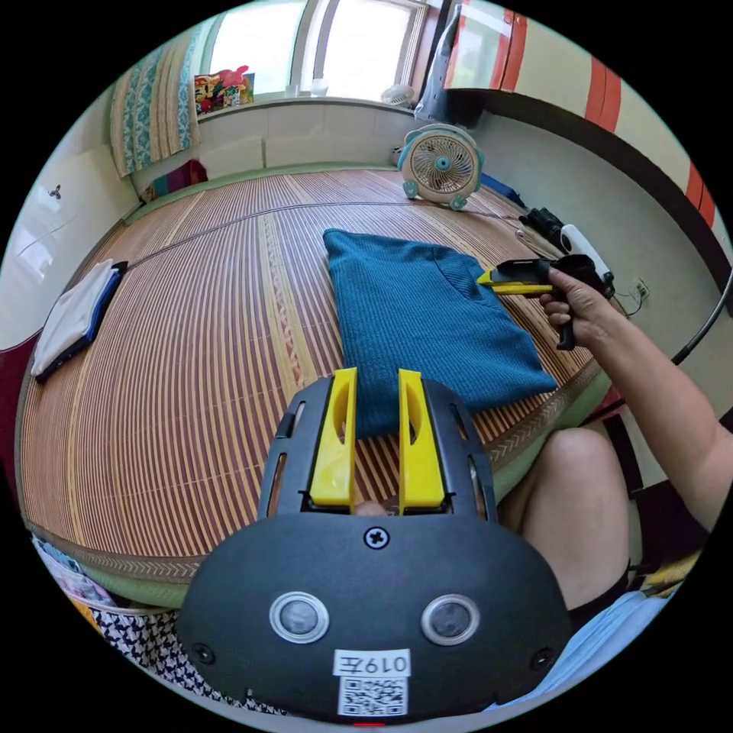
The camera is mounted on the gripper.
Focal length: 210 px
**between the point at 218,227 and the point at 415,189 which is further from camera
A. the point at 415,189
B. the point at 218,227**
A

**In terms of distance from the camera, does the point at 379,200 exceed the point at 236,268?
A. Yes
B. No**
A

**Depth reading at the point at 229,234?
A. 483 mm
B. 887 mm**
A

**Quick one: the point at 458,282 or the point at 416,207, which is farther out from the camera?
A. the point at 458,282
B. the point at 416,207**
B

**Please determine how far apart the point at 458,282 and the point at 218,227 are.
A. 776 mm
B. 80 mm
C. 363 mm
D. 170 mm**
A

